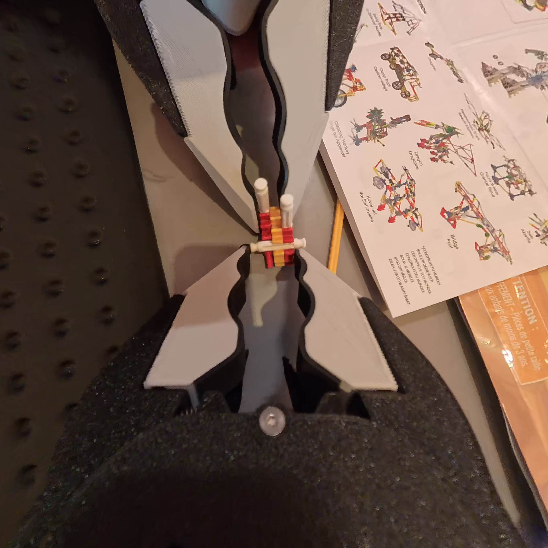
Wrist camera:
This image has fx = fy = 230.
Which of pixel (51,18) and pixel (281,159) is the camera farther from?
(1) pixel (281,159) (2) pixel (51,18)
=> (2) pixel (51,18)
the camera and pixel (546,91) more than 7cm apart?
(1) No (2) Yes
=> (2) Yes
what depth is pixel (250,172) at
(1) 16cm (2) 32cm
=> (1) 16cm
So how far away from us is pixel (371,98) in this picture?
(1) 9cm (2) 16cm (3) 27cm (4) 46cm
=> (2) 16cm
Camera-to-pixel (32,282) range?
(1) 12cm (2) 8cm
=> (1) 12cm
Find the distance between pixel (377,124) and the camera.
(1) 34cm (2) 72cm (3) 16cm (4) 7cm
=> (3) 16cm
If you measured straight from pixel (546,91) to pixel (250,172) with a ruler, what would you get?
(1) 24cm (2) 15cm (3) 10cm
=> (1) 24cm
